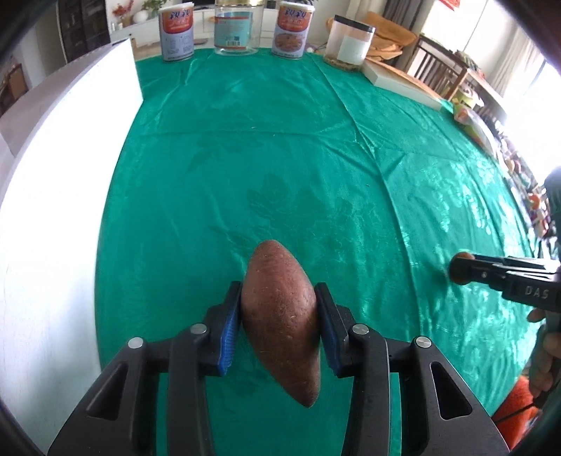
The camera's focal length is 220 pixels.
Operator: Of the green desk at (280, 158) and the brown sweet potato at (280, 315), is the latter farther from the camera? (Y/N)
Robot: N.
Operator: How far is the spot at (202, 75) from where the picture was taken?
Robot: 25.2cm.
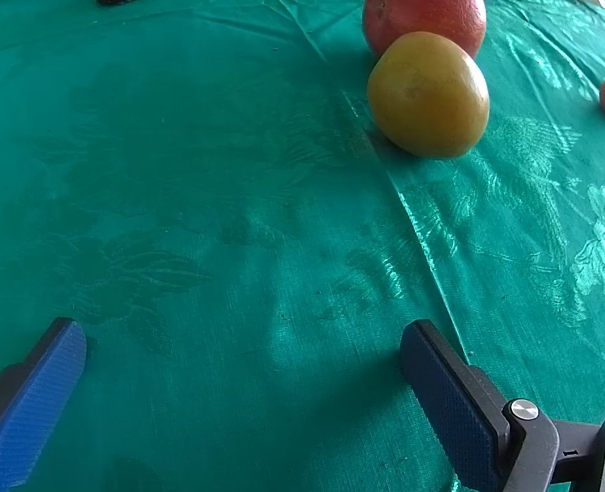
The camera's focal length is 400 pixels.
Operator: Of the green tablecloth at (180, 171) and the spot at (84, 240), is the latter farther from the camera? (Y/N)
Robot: N.
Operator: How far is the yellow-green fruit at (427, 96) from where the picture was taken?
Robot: 13.7cm.
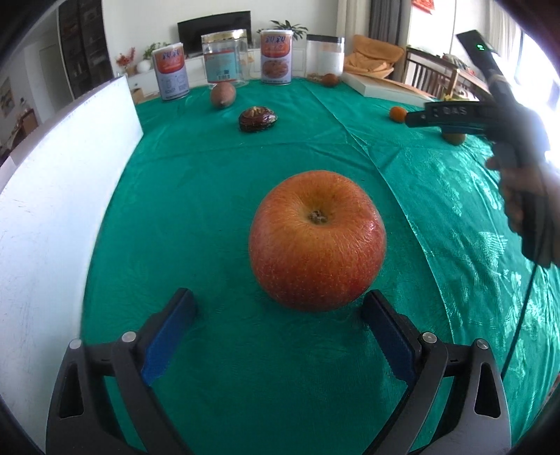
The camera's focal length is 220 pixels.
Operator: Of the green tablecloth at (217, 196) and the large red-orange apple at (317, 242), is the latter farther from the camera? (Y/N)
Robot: N.
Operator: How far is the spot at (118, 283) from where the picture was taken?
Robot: 11.8cm.
